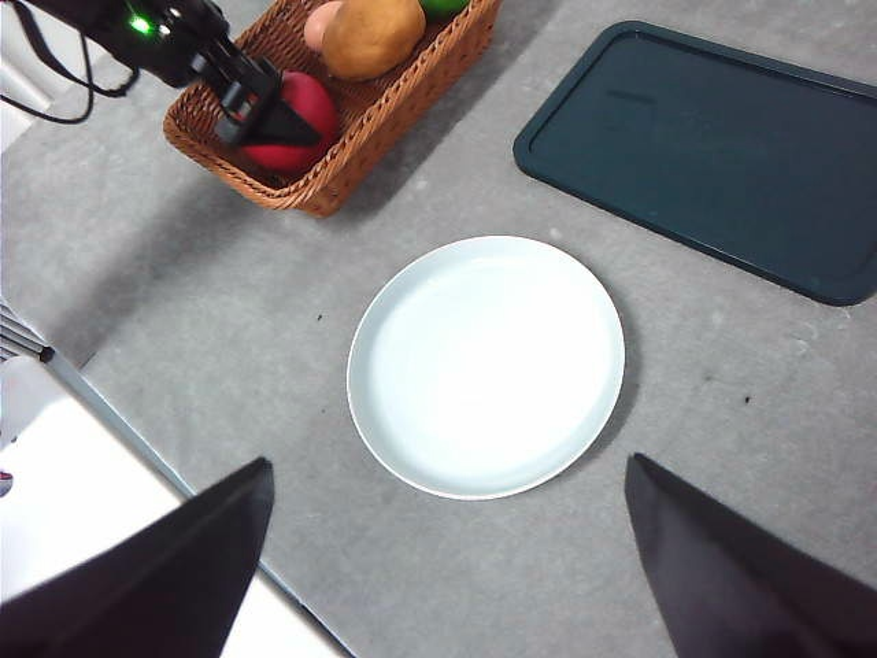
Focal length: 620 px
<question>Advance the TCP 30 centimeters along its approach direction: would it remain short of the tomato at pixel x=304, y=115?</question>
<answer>Yes.</answer>
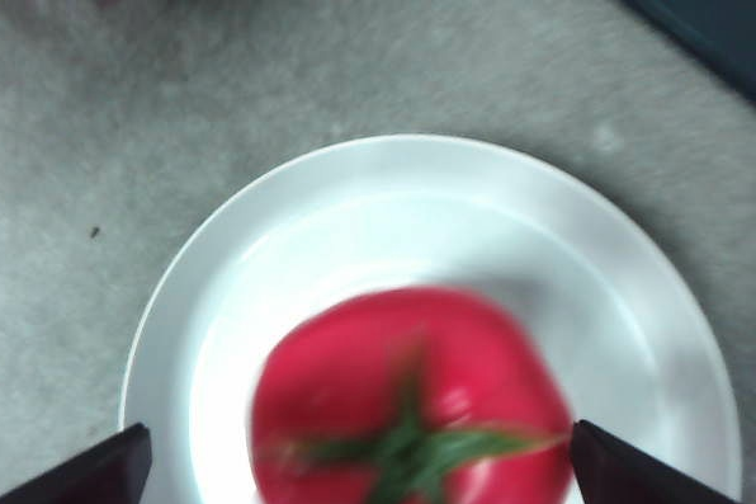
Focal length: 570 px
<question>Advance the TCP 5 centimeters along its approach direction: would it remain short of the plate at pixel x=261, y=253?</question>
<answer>Yes.</answer>
